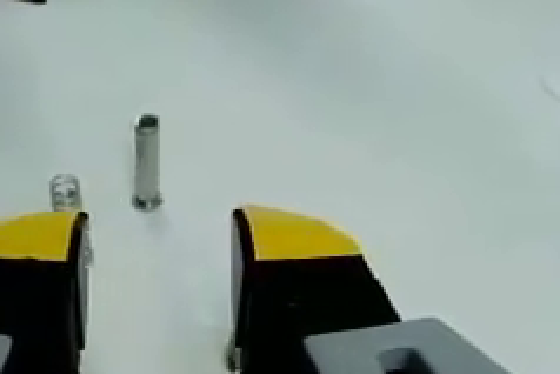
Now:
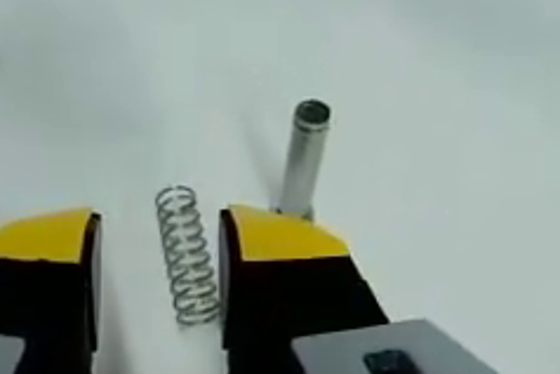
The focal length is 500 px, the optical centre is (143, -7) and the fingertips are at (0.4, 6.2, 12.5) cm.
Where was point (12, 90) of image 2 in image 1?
out of view
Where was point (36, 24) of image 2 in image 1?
out of view
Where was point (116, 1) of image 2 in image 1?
[36, 47]
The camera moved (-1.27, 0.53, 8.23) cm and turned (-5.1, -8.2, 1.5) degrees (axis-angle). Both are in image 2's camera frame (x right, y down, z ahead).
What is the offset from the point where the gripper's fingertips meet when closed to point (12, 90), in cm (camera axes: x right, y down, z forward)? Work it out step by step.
Match in image 1: out of view, so can't triangulate
Estimated depth ≈ 25.1 cm
Right of the camera ≈ -6.8 cm
Down from the camera ≈ 5.1 cm
From the fingertips = (right, down, depth) − fingertips = (-6.8, 5.1, 25.1) − (0.4, 6.2, 12.5) = (-7.2, -1.1, 12.6) cm
Between the fingers? no
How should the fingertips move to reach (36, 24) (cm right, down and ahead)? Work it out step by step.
Match in image 1: out of view, so can't triangulate
Estimated depth ≈ 30.3 cm
Right of the camera = (x − centre x) × depth ÷ focal length = (36 − 143) × 30.3 ÷ 500 = -6.5 cm
Down from the camera = (y − centre y) × depth ÷ focal length = (24 − (-7)) × 30.3 ÷ 500 = 1.9 cm
From the fingertips = (right, down, depth) − fingertips = (-6.5, 1.9, 30.3) − (0.4, 6.2, 12.5) = (-6.9, -4.3, 17.8) cm
Between the fingers? no
